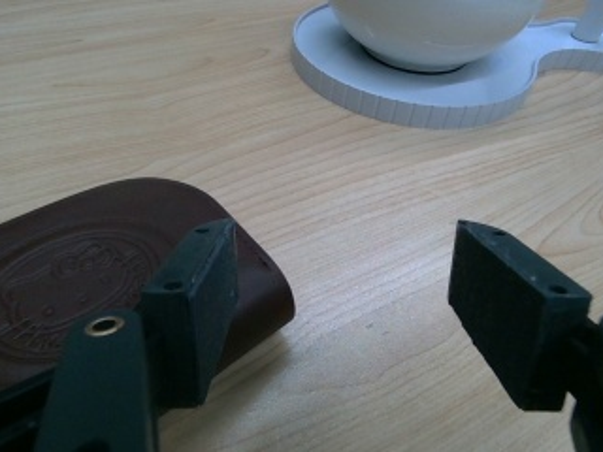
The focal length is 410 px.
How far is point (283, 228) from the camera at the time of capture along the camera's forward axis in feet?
0.60

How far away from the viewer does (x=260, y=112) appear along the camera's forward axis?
24.2 cm

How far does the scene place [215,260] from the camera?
0.08 meters

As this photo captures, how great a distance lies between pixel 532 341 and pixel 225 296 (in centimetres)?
6.0

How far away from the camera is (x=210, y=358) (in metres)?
0.08

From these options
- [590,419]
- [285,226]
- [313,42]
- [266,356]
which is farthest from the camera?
[313,42]

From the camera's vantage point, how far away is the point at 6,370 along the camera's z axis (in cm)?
10.2

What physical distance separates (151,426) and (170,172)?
169mm

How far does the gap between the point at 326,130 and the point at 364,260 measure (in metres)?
0.09

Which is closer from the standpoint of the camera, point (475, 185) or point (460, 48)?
point (475, 185)

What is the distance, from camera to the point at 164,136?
22.1cm

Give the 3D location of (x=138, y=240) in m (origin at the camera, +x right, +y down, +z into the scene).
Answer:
(-0.054, 0.005, 0.135)

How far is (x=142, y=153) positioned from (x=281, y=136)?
0.07 m

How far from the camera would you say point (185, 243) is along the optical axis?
8.7 cm

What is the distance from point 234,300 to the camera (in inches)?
3.82

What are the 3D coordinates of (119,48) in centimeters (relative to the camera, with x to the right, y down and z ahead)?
(-12.6, -12.4, 28.3)

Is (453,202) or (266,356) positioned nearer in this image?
(266,356)

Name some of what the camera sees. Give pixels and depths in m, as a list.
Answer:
- white stand (432, 89): 0.245 m
- dark brown leather pouch (48, 283): 0.120 m
